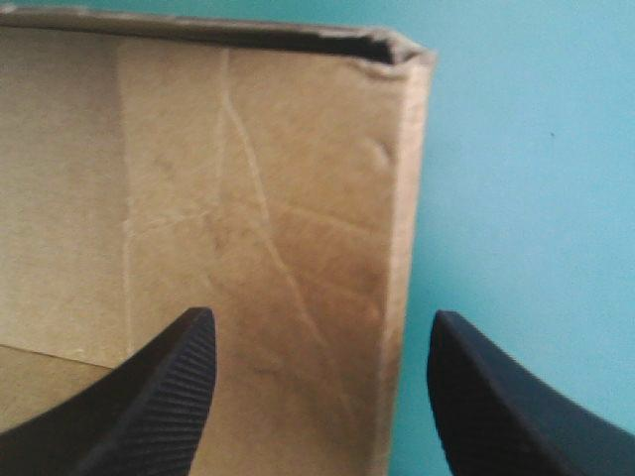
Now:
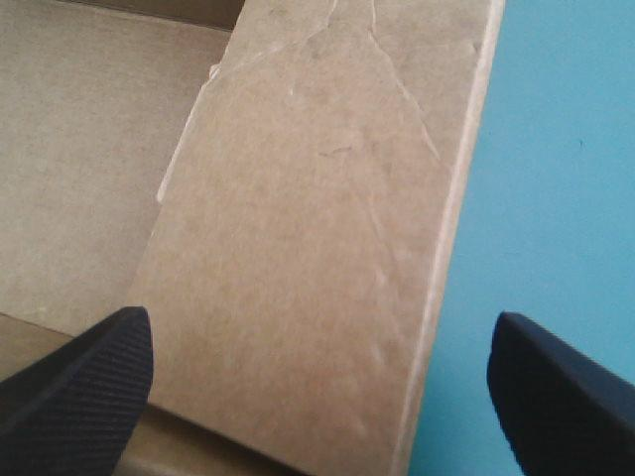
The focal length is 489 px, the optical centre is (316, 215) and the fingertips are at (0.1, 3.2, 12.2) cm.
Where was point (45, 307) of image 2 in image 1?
[81, 348]
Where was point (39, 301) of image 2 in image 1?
[75, 344]
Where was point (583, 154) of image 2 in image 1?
[556, 144]
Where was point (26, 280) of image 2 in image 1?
[55, 328]
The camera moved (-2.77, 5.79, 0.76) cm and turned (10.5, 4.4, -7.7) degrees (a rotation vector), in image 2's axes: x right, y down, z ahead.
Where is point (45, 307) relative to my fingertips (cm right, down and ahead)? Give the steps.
Match in image 1: (81, 348)
Lens distortion: small
Corrected for the turn = (81, 348) rotated by (-10.5, -4.4, 7.7) degrees = (-9, 418)
Shift in y = 418 − 307 = 111 px
Pixels from centre = 418 − 215 = 203 px
Depth = (focal length × move down − pixels from centre × move ahead) / shift = (489 × 5.79 − 203 × 0.76) / 111 = (2831.31 − 154.28) / 111 = 2677.03 / 111 = 24.1 cm
Right of the camera ≈ -13.2 cm
Down from the camera ≈ 4.5 cm
From the fingertips = (right, down, depth) − fingertips = (-13.2, 4.5, 24.1) − (0.1, 3.2, 12.2) = (-13.3, 1.3, 11.9) cm
Would closing now pinch that exact spot? no
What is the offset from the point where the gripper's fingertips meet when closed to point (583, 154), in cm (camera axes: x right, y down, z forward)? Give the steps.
Match in image 1: (556, 144)
Lens distortion: small
Corrected for the turn = (556, 144) rotated by (-10.5, -4.4, 7.7) degrees = (511, 264)
Shift in y = 264 − 154 = 110 px
Pixels from centre = 264 − 215 = 49 px
Depth = (focal length × move down − pixels from centre × move ahead) / shift = (489 × 5.79 − 49 × 0.76) / 110 = (2831.31 − 37.24) / 110 = 2794.07 / 110 = 25.4 cm
Right of the camera ≈ 13.7 cm
Down from the camera ≈ -3.1 cm
From the fingertips = (right, down, depth) − fingertips = (13.7, -3.1, 25.4) − (0.1, 3.2, 12.2) = (13.6, -6.3, 13.2) cm
Would closing now pinch that exact spot? no
